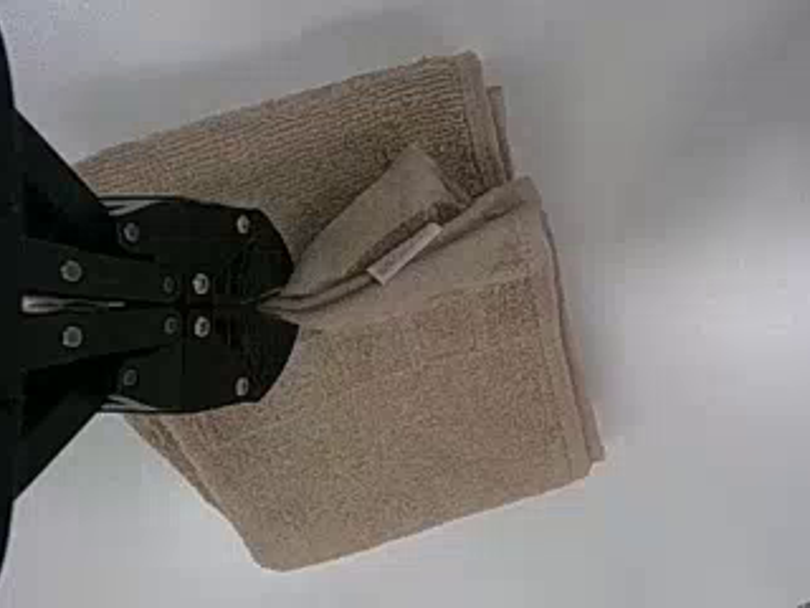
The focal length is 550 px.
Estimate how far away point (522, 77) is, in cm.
22.1
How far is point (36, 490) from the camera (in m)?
0.273
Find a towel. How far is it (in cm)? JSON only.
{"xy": [423, 424], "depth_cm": 24.6}
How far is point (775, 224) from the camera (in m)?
0.271
